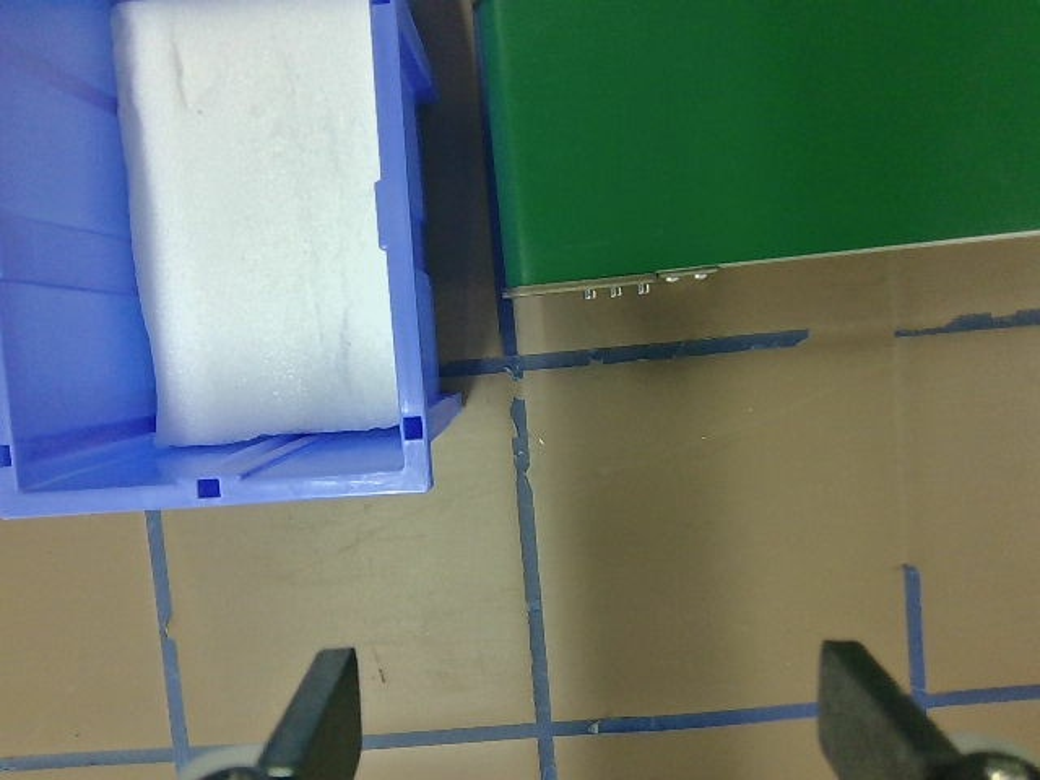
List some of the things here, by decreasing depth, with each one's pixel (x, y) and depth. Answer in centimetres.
white foam sheet: [249, 127], 43.2 cm
green panel: [631, 137], 39.2 cm
blue plastic bin: [78, 397], 39.0 cm

